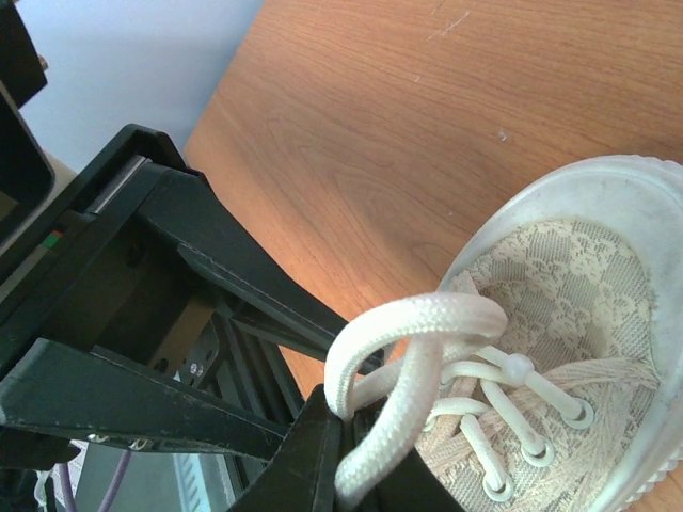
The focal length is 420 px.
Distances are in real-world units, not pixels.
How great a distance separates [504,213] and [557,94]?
0.311ft

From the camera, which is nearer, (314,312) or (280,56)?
(314,312)

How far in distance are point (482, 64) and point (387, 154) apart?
80mm

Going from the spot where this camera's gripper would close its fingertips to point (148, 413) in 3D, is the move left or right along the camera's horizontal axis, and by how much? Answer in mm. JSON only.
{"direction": "left", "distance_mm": 46}

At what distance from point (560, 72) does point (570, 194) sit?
109mm

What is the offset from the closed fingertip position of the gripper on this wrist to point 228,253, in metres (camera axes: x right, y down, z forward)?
(-0.032, -0.034, 0.021)

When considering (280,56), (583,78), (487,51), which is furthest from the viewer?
(280,56)

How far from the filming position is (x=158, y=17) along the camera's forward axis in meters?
0.546

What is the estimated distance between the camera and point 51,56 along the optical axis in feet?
1.709

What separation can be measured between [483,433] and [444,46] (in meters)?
0.247

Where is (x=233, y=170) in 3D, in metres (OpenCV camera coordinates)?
(-0.121, -0.095, 0.465)

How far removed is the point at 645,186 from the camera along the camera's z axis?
4.94 inches

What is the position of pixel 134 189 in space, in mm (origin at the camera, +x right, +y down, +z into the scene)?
(-60, -19, 120)

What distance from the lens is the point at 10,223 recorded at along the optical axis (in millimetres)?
108

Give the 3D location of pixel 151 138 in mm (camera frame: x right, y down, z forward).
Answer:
(-61, -38, 134)

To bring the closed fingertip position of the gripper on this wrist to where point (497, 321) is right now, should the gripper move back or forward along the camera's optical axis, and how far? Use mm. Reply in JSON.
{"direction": "back", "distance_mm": 33}

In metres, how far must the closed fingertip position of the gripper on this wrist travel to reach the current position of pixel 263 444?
0.024

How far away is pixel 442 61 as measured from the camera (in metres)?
0.276

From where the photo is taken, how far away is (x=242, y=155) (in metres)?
0.457

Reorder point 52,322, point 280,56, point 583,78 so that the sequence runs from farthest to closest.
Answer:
point 280,56, point 583,78, point 52,322

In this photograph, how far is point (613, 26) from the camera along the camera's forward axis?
19.9 centimetres

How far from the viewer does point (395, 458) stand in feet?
0.194

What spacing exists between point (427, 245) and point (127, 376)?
0.179 meters

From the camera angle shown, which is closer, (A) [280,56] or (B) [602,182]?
(B) [602,182]

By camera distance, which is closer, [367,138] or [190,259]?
[190,259]

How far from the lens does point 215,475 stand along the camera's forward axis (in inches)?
12.94

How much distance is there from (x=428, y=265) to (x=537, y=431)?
0.404 ft
